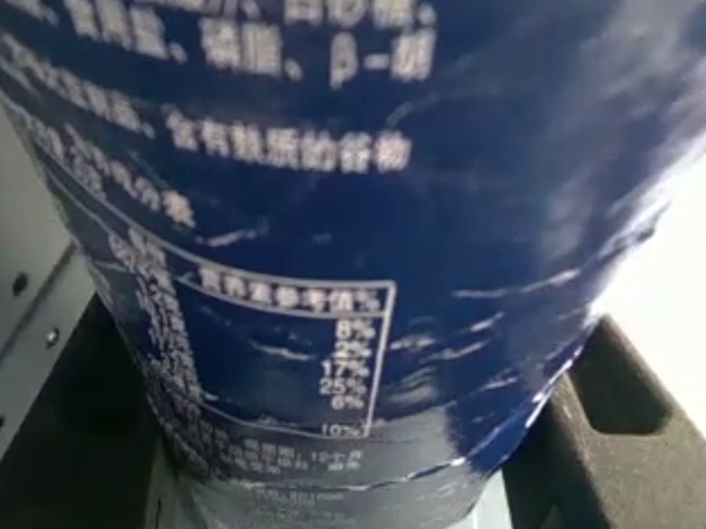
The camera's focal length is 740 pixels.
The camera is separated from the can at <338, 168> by 4.3 cm.
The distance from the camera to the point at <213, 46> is 3.8 cm.
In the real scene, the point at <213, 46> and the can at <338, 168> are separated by 1.0 cm, point to point.
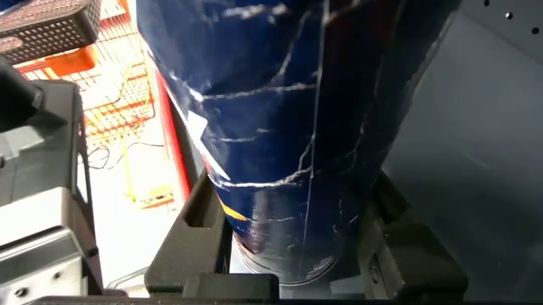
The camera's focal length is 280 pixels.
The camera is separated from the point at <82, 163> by 36.6 cm.
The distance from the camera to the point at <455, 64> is 24.5 cm.
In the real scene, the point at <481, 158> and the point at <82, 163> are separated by 43.3 cm, point to point.
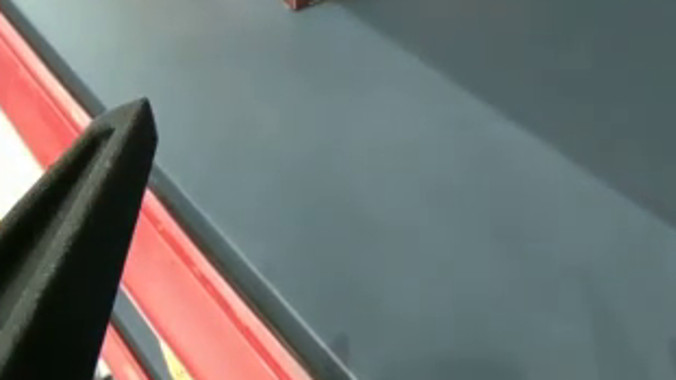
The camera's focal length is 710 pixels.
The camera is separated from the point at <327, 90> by 31.5 cm.
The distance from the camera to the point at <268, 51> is 33.6 cm.
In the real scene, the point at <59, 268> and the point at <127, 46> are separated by 27.2 cm, point to point.
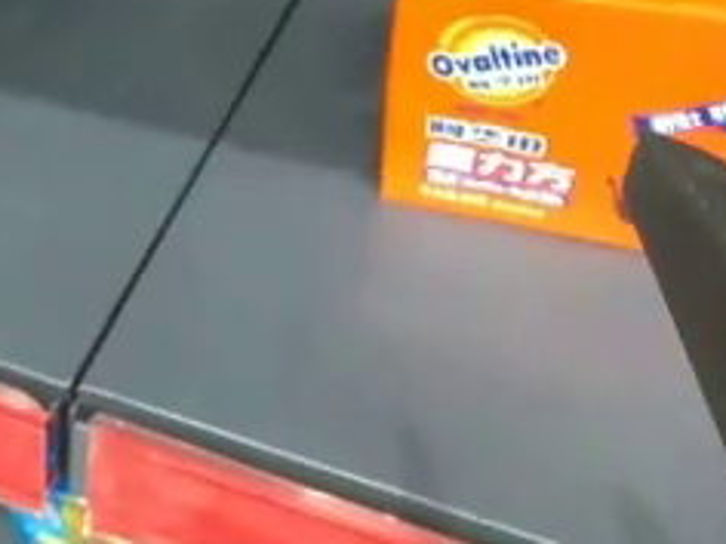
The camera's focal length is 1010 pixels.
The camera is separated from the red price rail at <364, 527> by 30.3 cm.
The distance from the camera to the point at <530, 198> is 36.1 cm.
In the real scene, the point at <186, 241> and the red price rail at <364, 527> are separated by 11.9 cm, point to point.
